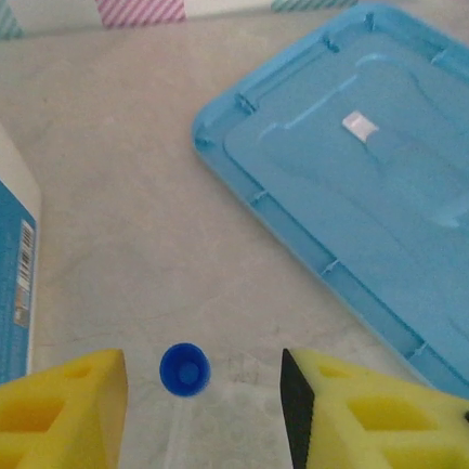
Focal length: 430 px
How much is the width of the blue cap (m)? 0.015 meters.
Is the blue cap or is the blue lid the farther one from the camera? The blue lid.
